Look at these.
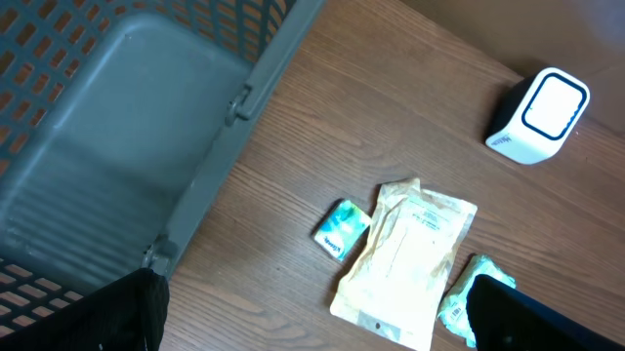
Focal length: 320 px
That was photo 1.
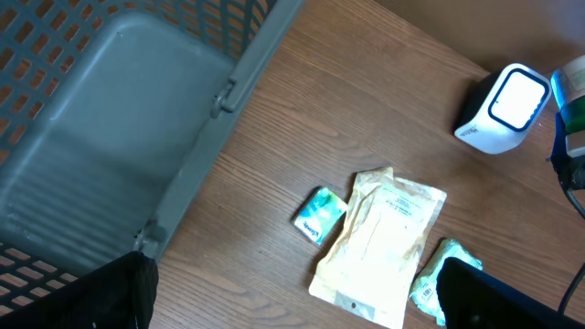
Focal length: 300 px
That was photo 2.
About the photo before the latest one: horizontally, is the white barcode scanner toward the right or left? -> right
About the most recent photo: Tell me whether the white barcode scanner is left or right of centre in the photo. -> right
